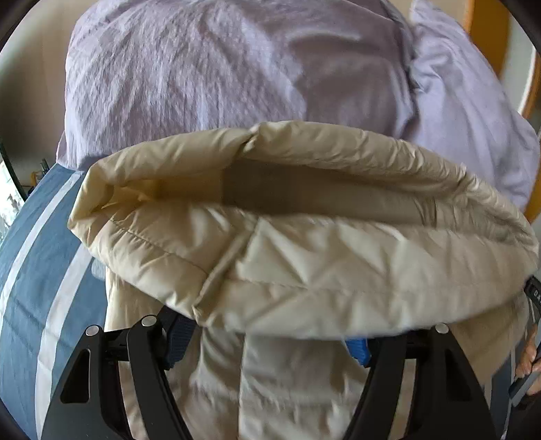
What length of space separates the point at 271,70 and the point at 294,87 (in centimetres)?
3.2

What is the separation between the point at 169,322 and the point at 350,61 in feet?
0.997

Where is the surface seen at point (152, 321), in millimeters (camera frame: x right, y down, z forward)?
(-48, 42, 69)

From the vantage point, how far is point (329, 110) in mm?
216

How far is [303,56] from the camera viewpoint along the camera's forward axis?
0.176 metres

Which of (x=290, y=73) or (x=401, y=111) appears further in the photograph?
(x=401, y=111)

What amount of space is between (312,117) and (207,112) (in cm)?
11.8

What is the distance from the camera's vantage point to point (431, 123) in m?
0.229

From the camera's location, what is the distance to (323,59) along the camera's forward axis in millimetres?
184

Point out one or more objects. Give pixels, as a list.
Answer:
- puffy cream jacket [304, 267]

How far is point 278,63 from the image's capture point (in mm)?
178

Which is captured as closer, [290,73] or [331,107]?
[290,73]

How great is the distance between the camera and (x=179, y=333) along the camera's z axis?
75 millimetres

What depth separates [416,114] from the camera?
0.801ft

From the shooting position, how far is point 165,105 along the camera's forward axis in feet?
0.640

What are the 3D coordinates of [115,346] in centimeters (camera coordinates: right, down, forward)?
(-6.3, 5.1, 5.6)

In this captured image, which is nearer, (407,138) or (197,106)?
(197,106)

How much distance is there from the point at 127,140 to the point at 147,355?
24.8 centimetres
